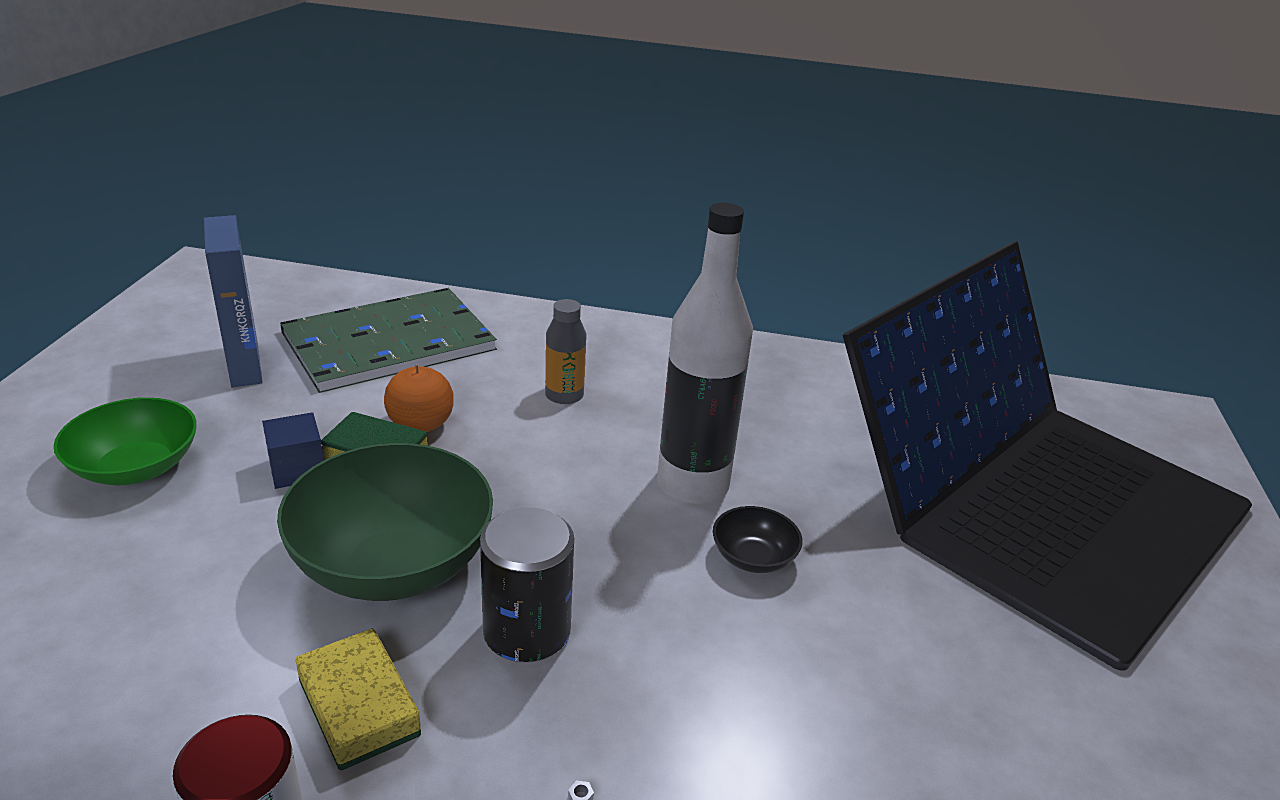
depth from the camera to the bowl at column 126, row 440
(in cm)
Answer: 101.3 cm
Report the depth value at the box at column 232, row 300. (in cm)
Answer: 106.0 cm
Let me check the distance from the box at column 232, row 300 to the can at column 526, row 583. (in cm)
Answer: 52.1 cm
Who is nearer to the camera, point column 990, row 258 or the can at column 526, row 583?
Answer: the can at column 526, row 583
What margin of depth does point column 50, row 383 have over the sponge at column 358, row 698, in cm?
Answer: 35.7 cm
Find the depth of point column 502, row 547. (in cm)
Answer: 76.8 cm
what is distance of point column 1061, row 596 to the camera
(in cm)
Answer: 90.6 cm
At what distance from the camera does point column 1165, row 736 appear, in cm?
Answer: 79.6 cm
